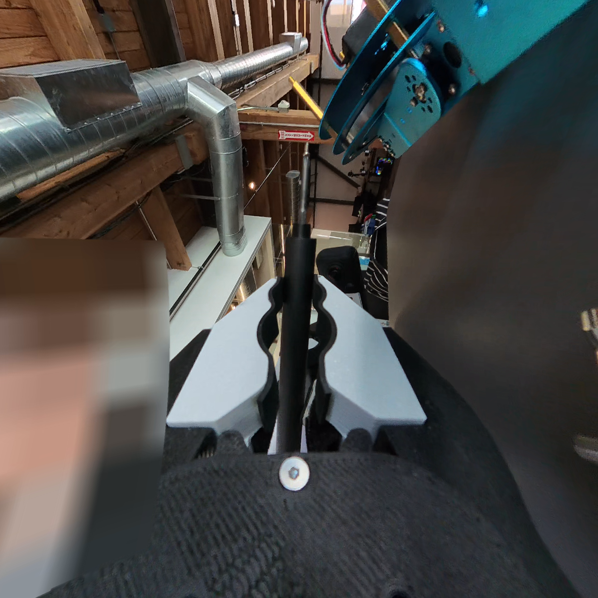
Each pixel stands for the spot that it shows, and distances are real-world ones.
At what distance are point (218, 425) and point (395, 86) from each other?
5.87 inches

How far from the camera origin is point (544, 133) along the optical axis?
3.69 inches

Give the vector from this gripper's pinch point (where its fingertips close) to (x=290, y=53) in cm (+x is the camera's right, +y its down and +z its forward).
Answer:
(-17.3, -482.3, 478.7)

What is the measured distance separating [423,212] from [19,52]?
2908 mm

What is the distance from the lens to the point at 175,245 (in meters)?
3.080

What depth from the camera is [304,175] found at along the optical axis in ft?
0.457

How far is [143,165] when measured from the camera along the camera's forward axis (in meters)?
2.107

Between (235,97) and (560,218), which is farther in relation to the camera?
(235,97)

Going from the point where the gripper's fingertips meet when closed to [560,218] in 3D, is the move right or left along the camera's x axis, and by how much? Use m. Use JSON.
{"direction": "right", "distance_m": 0.085}

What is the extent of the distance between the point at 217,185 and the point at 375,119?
10.196 ft

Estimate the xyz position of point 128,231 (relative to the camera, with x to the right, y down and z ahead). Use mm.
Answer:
(-1842, -733, 2715)

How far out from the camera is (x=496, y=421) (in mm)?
94

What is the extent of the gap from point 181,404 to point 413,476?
5.7cm

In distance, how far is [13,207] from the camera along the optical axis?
4.820 ft

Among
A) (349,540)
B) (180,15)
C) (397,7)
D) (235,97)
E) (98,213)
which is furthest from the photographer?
(235,97)

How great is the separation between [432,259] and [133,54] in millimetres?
3739

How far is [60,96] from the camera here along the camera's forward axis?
134.4 centimetres

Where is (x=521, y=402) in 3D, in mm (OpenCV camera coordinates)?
(75, 35, 84)

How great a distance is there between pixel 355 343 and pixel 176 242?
3412mm

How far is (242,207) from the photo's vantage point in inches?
128.22

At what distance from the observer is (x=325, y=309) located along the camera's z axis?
10.4 centimetres

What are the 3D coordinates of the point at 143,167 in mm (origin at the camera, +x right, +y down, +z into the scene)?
(-1311, -1109, 2110)

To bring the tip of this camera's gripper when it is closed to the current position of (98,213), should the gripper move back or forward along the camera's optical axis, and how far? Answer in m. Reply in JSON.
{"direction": "forward", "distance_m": 1.639}

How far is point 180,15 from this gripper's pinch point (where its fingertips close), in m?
4.643

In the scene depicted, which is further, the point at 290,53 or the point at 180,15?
the point at 290,53

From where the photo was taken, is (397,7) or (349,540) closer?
(349,540)

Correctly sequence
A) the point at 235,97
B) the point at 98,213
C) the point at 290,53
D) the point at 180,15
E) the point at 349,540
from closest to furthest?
the point at 349,540 → the point at 98,213 → the point at 180,15 → the point at 235,97 → the point at 290,53
